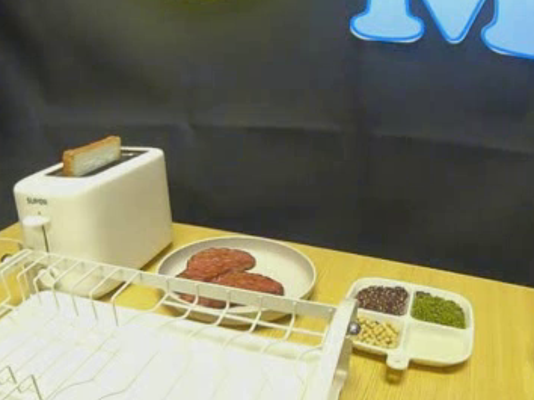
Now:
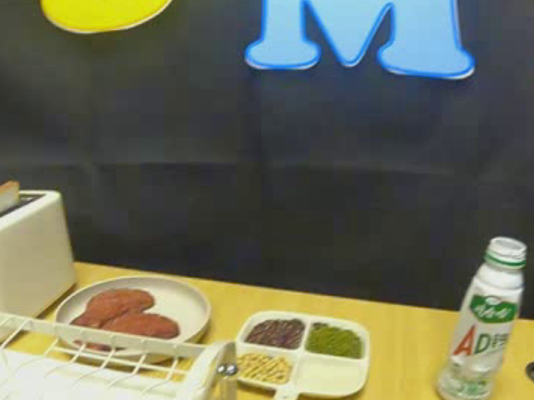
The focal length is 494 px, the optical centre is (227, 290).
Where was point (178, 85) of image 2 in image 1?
[283, 51]
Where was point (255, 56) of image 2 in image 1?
[360, 27]
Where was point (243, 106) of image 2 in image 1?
[346, 76]
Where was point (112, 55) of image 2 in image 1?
[210, 20]
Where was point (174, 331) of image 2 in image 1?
[280, 291]
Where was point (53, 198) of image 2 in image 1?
[156, 155]
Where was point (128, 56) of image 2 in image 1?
[228, 22]
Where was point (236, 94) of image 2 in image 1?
[339, 63]
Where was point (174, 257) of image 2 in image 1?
[272, 221]
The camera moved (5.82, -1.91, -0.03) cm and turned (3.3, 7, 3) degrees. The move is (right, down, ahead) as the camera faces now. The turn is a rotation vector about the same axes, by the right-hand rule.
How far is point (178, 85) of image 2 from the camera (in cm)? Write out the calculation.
Match in image 1: (283, 51)
Lens distortion: too large to triangulate
Depth by eye ≈ 71.9 cm
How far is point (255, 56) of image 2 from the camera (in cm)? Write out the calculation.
Match in image 1: (360, 27)
Lens distortion: too large to triangulate
Depth by eye ≈ 67.5 cm
